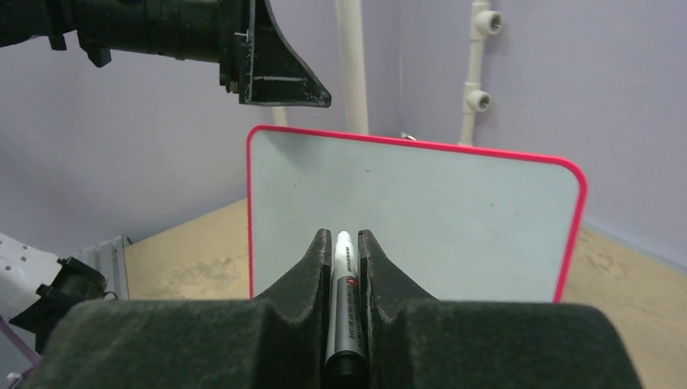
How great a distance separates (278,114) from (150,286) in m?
0.414

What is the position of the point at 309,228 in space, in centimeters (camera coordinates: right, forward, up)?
(-4.6, 40.0, -3.3)

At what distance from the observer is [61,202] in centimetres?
64.1

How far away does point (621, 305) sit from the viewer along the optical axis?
1.544ft

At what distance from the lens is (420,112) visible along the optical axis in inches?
36.06

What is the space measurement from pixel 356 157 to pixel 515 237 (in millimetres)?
163

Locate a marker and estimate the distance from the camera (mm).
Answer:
(343, 276), 116 mm

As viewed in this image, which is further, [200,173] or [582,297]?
[200,173]

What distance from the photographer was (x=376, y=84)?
90.4 cm

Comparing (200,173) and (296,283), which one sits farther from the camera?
(200,173)

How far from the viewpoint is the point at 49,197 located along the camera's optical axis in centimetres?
62.8

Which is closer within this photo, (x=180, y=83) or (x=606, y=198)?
(x=606, y=198)

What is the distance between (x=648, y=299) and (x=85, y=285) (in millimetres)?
736

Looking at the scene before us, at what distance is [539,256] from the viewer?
0.292m

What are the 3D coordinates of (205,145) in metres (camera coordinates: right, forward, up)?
(-0.305, 0.739, 0.114)

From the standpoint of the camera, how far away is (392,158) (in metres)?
0.336

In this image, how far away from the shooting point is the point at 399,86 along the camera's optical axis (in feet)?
3.103

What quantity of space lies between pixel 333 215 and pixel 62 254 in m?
0.628
